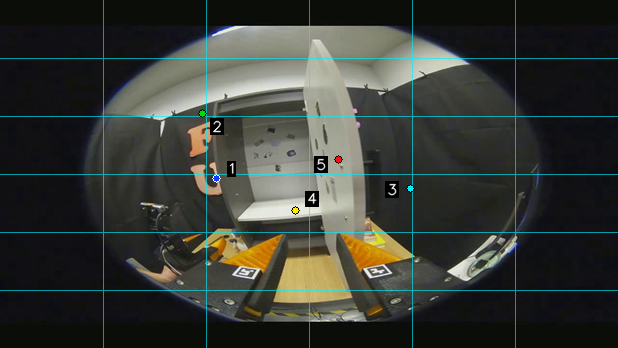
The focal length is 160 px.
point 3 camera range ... 42.1 inches
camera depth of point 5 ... 8.3 inches
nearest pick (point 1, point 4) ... Point 4
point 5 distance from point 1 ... 43.7 inches
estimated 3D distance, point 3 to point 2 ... 73.3 inches
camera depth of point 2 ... 37.0 inches
